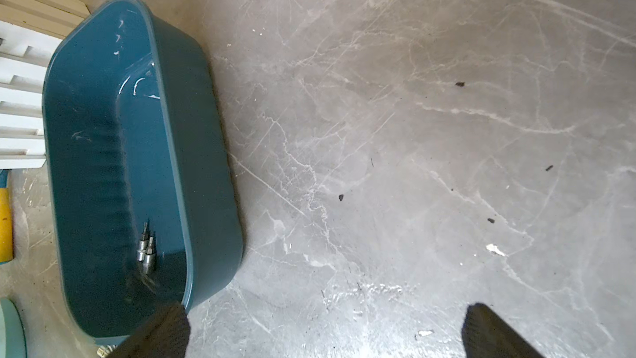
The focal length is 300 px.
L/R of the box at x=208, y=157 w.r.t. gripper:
left
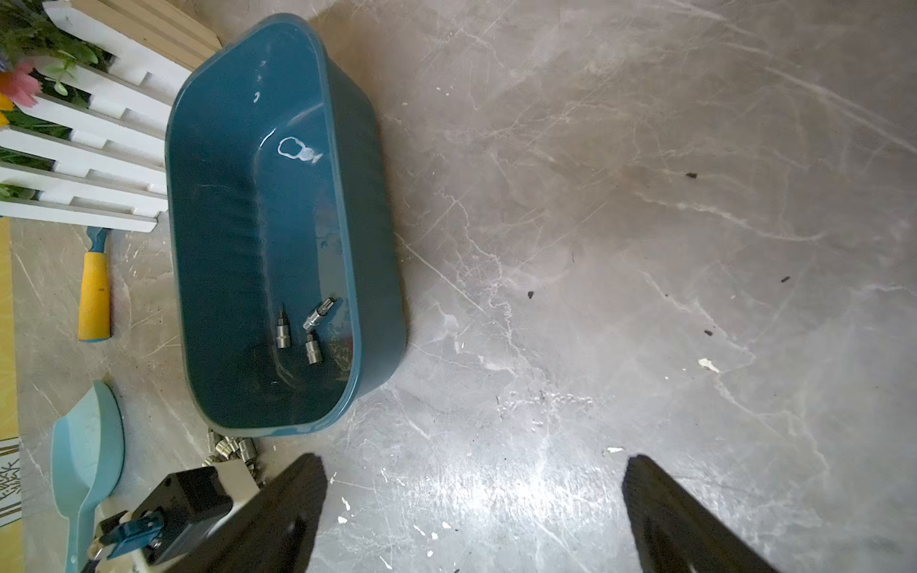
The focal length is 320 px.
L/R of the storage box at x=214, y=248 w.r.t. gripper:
left
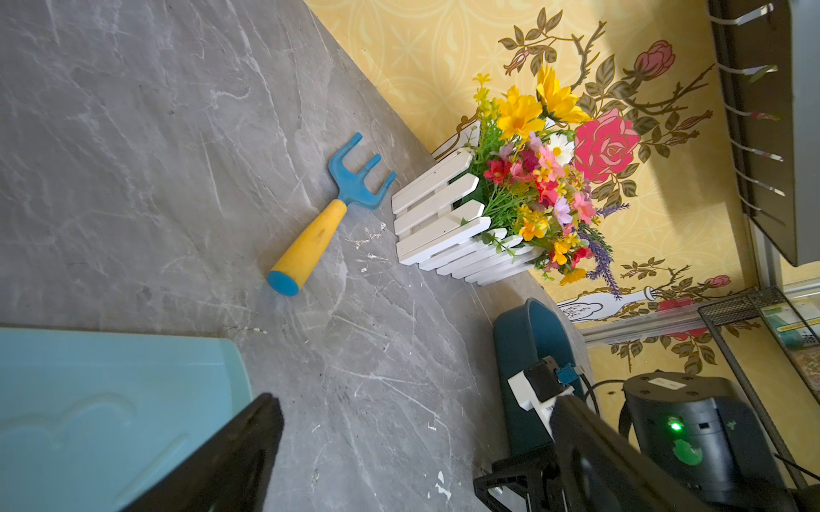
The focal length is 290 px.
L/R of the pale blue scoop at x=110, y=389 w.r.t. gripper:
left
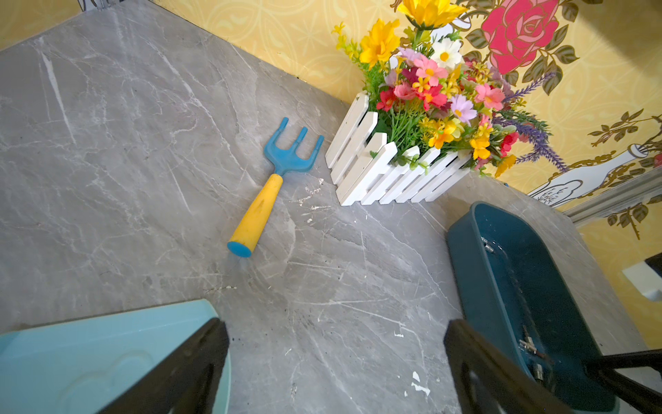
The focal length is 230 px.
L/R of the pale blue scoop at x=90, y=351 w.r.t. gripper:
left
